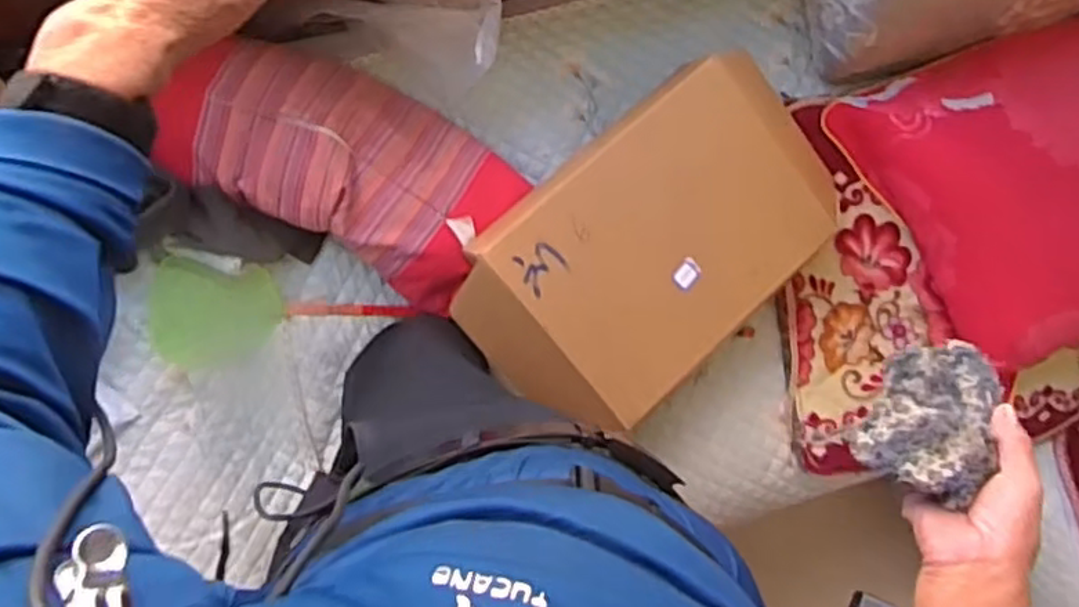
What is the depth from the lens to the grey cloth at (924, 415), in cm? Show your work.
Edge pixels: (973, 344), (896, 481)
Real size parallel to the image plane ~ 11.5 cm
Size in the image = sqrt((973 - 896)**2 + (481 - 344)**2) = 157 px
Focal length ~ 830 px
Depth = focal length * real size / size in the image = 830 * 11.5 / 157 = 60.8 cm
